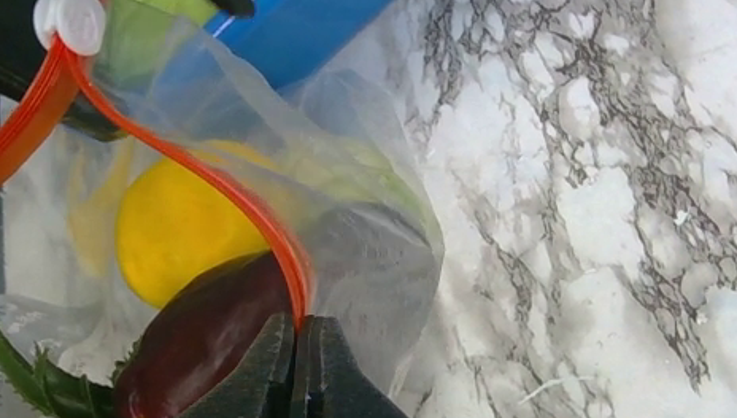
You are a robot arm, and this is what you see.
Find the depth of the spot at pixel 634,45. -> ~0.418 m
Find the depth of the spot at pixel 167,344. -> ~0.191 m
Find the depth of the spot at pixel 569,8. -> ~0.432 m
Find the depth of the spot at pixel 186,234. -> ~0.251 m
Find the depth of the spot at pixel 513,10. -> ~0.437 m
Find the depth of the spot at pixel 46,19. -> ~0.163 m
